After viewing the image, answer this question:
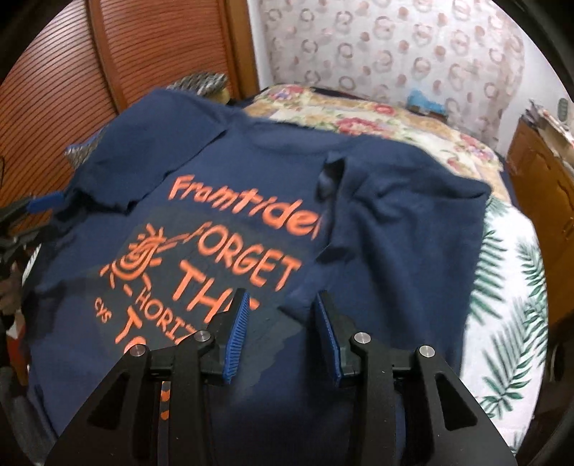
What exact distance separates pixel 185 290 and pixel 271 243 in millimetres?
72

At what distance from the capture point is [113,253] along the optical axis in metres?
0.17

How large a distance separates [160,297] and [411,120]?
124.4 centimetres

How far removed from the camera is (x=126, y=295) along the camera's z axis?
143 mm

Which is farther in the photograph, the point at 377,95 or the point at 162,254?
the point at 377,95

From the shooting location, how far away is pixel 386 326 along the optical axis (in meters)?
0.11

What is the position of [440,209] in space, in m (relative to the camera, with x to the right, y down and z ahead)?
(0.146, -0.026, 0.164)

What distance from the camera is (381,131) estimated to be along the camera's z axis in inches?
32.15

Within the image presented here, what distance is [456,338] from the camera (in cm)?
9.9

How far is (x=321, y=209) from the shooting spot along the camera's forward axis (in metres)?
0.18

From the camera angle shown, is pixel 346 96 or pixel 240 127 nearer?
pixel 240 127

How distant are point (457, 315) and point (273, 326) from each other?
126mm

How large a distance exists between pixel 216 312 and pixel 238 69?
4.494 feet

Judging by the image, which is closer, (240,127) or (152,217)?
(152,217)

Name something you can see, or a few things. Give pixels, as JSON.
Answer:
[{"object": "leaf-print sheet", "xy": [509, 294]}]

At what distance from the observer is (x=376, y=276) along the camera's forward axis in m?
0.13

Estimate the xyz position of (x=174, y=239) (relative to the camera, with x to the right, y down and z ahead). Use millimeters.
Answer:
(-92, 1, 175)

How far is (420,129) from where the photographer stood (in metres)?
0.83
